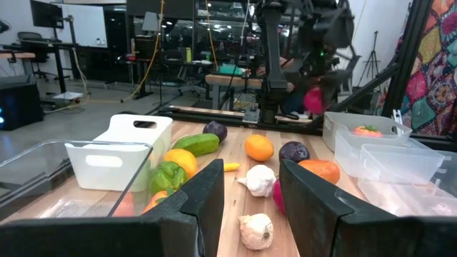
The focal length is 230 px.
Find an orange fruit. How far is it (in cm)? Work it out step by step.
Position in the image: (323, 168)
Opposite edges: (309, 160), (339, 176)
Size in the image = √((339 − 309)² + (176 − 160)²) = 34 px
Physical size ≈ 6.1 cm
Distance = focal length × physical size / size in the image = 230 × 6.1 / 34 = 41.3 cm
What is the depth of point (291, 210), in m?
0.091
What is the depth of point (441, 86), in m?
2.266
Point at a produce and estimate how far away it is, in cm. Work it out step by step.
Position in the image: (255, 225)
Opposite edges: (240, 234), (273, 229)
Size in the image = √((273 − 240)² + (234 − 229)²) = 33 px
Physical size ≈ 4.3 cm
Distance = focal length × physical size / size in the image = 230 × 4.3 / 33 = 30.0 cm
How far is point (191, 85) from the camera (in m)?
4.241
